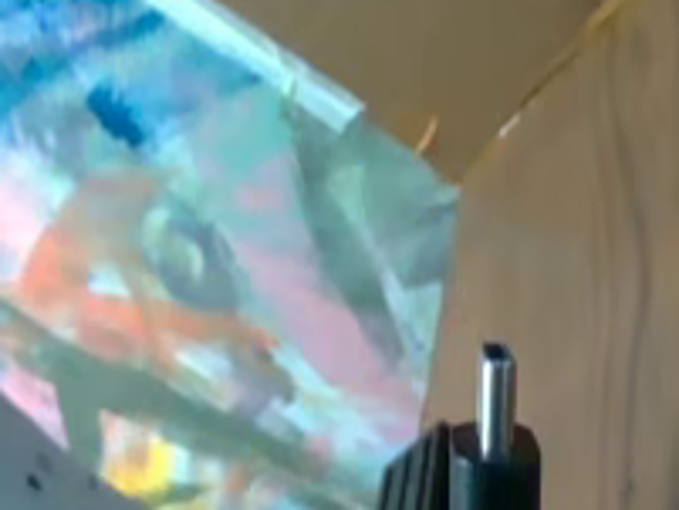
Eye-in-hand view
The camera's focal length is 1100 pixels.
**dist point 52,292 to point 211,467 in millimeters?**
About 266 millimetres.

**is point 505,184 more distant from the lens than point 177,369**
No

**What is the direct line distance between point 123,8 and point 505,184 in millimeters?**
Somewhere around 358 millimetres.

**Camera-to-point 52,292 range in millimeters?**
Roughly 1131 millimetres.

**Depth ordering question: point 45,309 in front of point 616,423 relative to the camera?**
No

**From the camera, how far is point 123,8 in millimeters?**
It's 940 millimetres away.

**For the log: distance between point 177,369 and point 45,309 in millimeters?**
My estimate is 144 millimetres.

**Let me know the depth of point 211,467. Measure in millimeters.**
Approximately 1233 millimetres.

